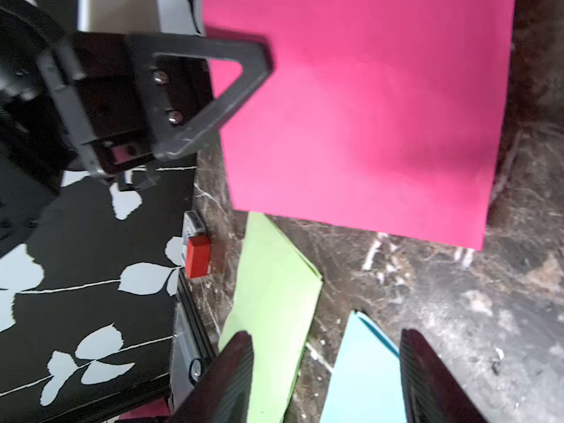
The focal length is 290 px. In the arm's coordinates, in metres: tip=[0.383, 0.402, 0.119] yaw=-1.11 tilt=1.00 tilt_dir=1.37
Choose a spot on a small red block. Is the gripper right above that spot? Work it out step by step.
Small red block: at (198, 248)
Spot straight below the gripper: (464, 287)
Error right in the image ≈ -0.409 m
Error up in the image ≈ -0.029 m, ignoring height (the point only appears above the landing spot because of the viewpoint)
Image right, in the arm's axes = (cos(yaw), sin(yaw)) = (cos(-1.11), sin(-1.11)) = (0.445, -0.896)
Image up, in the arm's axes = (-sin(yaw), cos(yaw)) = (0.896, 0.445)
Move = error right · image right + error up · image up = -0.409 · (0.445, -0.896) + (-0.029) · (0.896, 0.445) = (-0.208, 0.354) m
New position = tip + move = (0.383, 0.402) + (-0.208, 0.354) = (0.175, 0.756) m
Distance to move = √((-0.208)² + 0.354²) = 0.411 m
Lined up (within 0.02 m)? 0.411 ≥ 0.02, so no
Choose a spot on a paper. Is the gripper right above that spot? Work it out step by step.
Paper: at (279, 279)
Spot straight below the gripper: (464, 287)
Error right in the image ≈ -0.190 m
Error up in the image ≈ -0.033 m, ignoring height (the point only appears above the landing spot because of the viewpoint)
Image right, in the arm's axes = (cos(yaw), sin(yaw)) = (cos(-1.11), sin(-1.11)) = (0.445, -0.896)
Image up, in the arm's axes = (-sin(yaw), cos(yaw)) = (0.896, 0.445)
Move = error right · image right + error up · image up = -0.190 · (0.445, -0.896) + (-0.033) · (0.896, 0.445) = (-0.114, 0.156) m
New position = tip + move = (0.383, 0.402) + (-0.114, 0.156) = (0.269, 0.558) m
Distance to move = √((-0.114)² + 0.156²) = 0.193 m
Lined up (within 0.02 m)? 0.193 ≥ 0.02, so no
